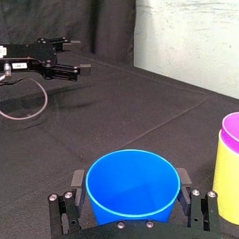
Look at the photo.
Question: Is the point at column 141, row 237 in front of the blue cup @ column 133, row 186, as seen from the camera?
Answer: yes

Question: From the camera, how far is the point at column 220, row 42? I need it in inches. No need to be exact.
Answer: ~27 in

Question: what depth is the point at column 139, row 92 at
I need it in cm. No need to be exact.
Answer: ~48 cm

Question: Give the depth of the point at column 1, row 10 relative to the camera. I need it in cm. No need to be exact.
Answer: ~65 cm

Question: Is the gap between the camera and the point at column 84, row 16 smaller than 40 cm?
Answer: no

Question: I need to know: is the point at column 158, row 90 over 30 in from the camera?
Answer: no

